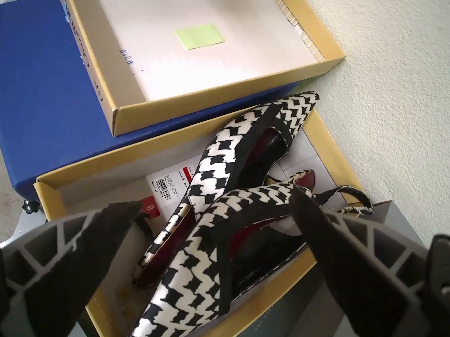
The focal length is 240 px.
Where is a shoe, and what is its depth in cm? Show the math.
Location: (243, 151)
Edges: (141, 287), (286, 97)
Apparent size = √((286 − 141)² + (287 − 97)²) = 239 px
Actual size ≈ 22.0 cm
Distance from the camera = focal length × actual size / apparent size = 240 × 22.0 / 239 = 22.1 cm
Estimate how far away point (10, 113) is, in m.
0.149
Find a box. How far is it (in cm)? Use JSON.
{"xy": [127, 7], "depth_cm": 22.1}
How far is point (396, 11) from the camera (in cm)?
22.6
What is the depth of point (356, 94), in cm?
30.4
